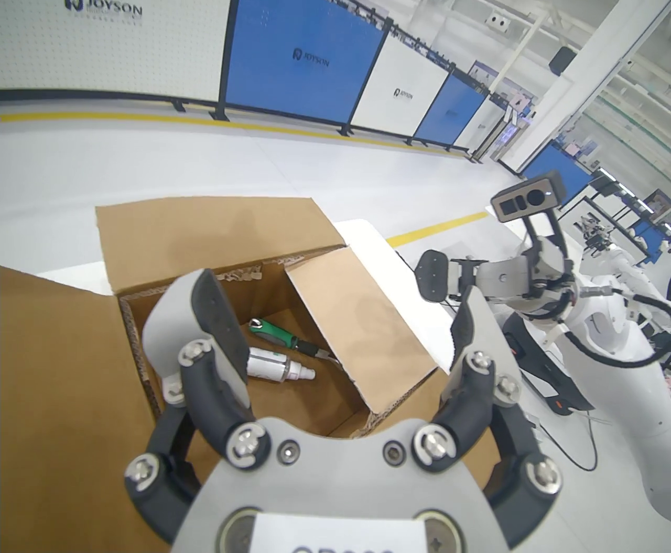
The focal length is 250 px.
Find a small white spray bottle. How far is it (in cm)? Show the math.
Location: (272, 366)
Endpoints: (278, 382), (284, 354)
Apparent size = √((284 - 278)² + (382 - 354)²) = 29 px
Real size ≈ 4.0 cm
Distance = focal length · real size / apparent size = 250 · 4.0 / 29 = 34.5 cm
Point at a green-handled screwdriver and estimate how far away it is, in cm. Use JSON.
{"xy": [278, 335], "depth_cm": 41.0}
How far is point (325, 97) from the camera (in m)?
2.564
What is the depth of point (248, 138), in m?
2.092
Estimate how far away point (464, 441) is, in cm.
6.1
